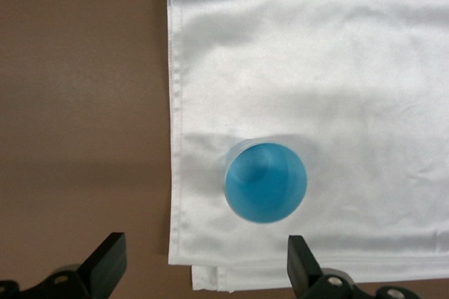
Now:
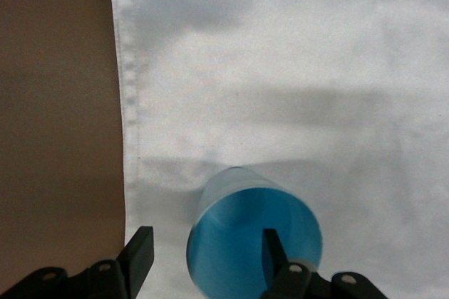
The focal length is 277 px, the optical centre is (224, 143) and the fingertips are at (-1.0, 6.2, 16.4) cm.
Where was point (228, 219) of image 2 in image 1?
[245, 177]
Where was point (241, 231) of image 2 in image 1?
[254, 186]
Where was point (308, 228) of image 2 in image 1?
[299, 178]
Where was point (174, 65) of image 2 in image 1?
[206, 69]
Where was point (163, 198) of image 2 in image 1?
[199, 162]
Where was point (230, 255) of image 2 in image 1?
[248, 197]
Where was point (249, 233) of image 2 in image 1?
[260, 186]
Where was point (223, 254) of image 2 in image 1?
[243, 196]
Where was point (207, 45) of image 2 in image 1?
[228, 55]
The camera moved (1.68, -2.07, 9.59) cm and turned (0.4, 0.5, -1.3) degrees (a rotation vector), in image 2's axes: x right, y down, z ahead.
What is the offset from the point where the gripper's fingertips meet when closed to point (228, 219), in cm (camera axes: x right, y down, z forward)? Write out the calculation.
Match in image 1: (245, 177)
Lens distortion: small
With the camera's turn undone = (245, 177) rotated by (-0.4, -0.5, 1.3) degrees = (242, 179)
Shift in y = 179 - 219 = -40 px
Pixels from centre = 179 - 143 = 36 px
Depth = (focal length * move down - pixels from centre * move ahead) / shift = (277 * (-2.07) - 36 * 9.59) / (-40) = (-573.39 - 345.24) / (-40) = -918.63 / (-40) = 23.0 cm
Right of the camera = (x - centre x) * depth / focal length = (228 - 224) * 23.0 / 277 = 0.3 cm
Down from the camera = (y - centre y) * depth / focal length = (219 - 143) * 23.0 / 277 = 6.3 cm
From the fingertips = (right, down, depth) - fingertips = (0.3, 6.3, 23.0) - (-1.0, 6.2, 16.4) = (1.3, 0.1, 6.6) cm
Is that point where the fingertips would close? no
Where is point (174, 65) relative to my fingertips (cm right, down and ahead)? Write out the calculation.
Match in image 1: (206, 69)
Lens distortion: small
With the camera's turn undone = (206, 69) rotated by (-0.4, -0.5, 1.3) degrees = (205, 71)
Shift in x = 205 - 174 = 31 px
Pixels from centre = 205 - 224 = -19 px
Depth = (focal length * move right - pixels from centre * move ahead) / shift = (277 * 1.68 - (-19) * 9.59) / 31 = (465.36 - (-182.21)) / 31 = 647.57 / 31 = 20.9 cm
Right of the camera = (x - centre x) * depth / focal length = (174 - 224) * 20.9 / 277 = -3.8 cm
Down from the camera = (y - centre y) * depth / focal length = (65 - 143) * 20.9 / 277 = -5.9 cm
From the fingertips = (right, down, depth) - fingertips = (-3.8, -5.9, 20.9) - (-1.0, 6.2, 16.4) = (-2.8, -12.1, 4.5) cm
Is that point where the fingertips would close? no
